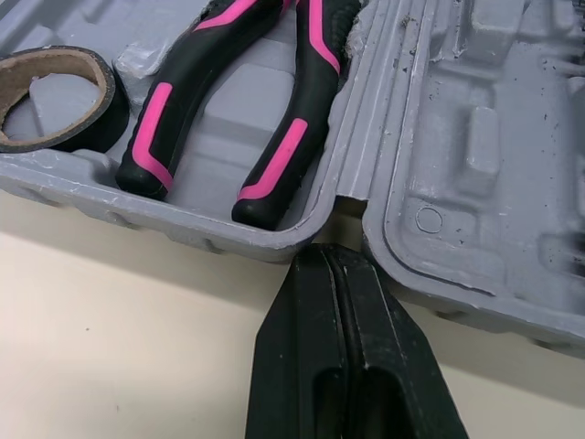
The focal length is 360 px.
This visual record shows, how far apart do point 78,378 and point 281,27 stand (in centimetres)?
12.5

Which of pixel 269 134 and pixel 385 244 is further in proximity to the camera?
pixel 269 134

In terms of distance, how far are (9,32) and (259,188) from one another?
0.324 ft

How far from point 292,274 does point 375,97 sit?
55 mm

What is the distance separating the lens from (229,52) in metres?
0.12

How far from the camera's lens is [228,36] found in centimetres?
11.2

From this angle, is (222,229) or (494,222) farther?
(494,222)

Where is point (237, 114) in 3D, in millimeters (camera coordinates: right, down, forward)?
(-18, -32, 109)

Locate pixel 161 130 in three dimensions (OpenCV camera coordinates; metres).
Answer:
(-0.035, -0.024, 0.095)

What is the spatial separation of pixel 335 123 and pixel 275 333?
2.29 inches

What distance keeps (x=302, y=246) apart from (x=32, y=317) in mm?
72

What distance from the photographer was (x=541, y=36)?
12.5 cm

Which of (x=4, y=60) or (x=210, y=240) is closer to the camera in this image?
(x=210, y=240)

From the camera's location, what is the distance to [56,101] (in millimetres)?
104

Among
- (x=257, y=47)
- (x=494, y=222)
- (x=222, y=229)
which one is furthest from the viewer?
(x=257, y=47)

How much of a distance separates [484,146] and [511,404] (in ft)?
0.23

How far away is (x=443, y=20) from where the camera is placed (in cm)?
11.7

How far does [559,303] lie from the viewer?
0.09m

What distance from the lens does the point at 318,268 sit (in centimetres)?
8.0

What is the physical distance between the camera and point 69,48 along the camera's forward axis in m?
0.11

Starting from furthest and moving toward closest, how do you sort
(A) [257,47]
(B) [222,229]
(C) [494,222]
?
(A) [257,47], (C) [494,222], (B) [222,229]

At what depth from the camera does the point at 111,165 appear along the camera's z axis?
9.6 cm

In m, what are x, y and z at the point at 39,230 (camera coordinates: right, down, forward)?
(-0.071, 0.003, 0.098)
